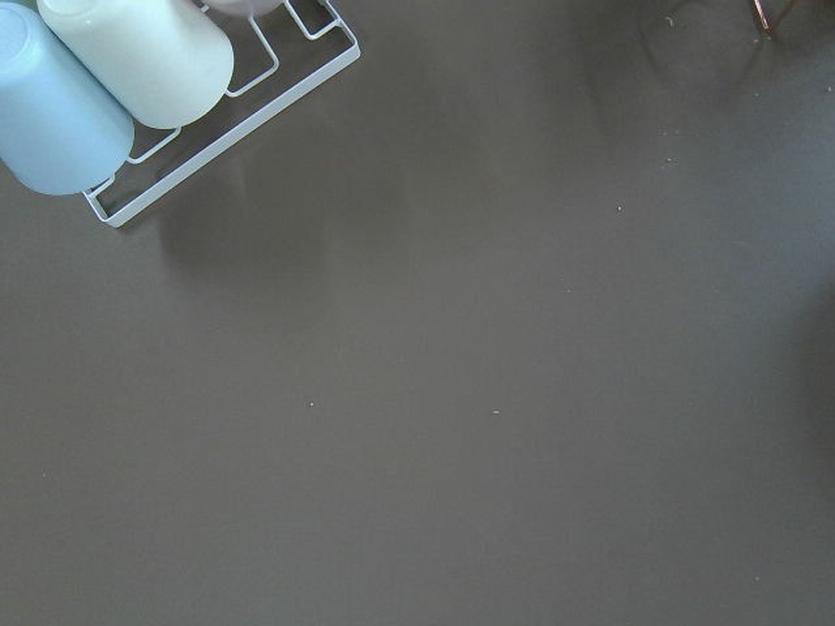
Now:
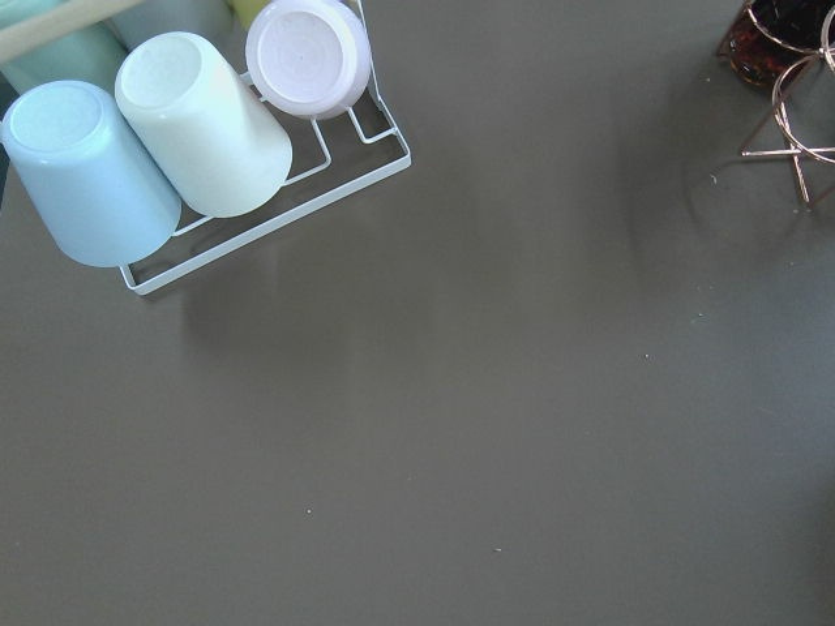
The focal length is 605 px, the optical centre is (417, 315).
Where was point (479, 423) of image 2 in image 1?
[462, 298]
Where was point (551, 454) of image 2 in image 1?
[536, 317]
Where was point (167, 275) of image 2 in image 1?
[137, 203]
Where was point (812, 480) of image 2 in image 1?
[793, 303]
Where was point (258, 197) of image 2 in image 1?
[207, 101]
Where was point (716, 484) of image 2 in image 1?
[700, 321]
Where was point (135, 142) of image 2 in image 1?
[69, 57]
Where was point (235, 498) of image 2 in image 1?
[240, 404]
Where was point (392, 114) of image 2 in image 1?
[333, 5]
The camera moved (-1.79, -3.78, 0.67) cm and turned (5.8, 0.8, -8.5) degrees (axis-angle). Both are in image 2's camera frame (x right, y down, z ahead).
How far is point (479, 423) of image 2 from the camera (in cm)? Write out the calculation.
Same point in image 1: (462, 298)
Lens distortion: small
With the camera's turn undone = (462, 298) rotated by (-5.8, -0.8, 8.5) degrees = (451, 365)
Shift in y = 365 - 423 = -58 px
Pixels from centre = 365 - 315 = 50 px
Depth = (focal length * move down - pixels from centre * move ahead) / shift = (605 * (-3.78) - 50 * 0.67) / (-58) = (-2286.9 - 33.5) / (-58) = -2320.4 / (-58) = 40.0 cm
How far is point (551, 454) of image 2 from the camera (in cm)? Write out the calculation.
Same point in image 1: (536, 317)
Lens distortion: small
With the camera's turn undone = (536, 317) rotated by (-5.8, -0.8, 8.5) degrees = (522, 395)
Shift in y = 395 - 454 = -59 px
Pixels from centre = 395 - 315 = 80 px
Depth = (focal length * move down - pixels from centre * move ahead) / shift = (605 * (-3.78) - 80 * 0.67) / (-59) = (-2286.9 - 53.6) / (-59) = -2340.5 / (-59) = 39.7 cm
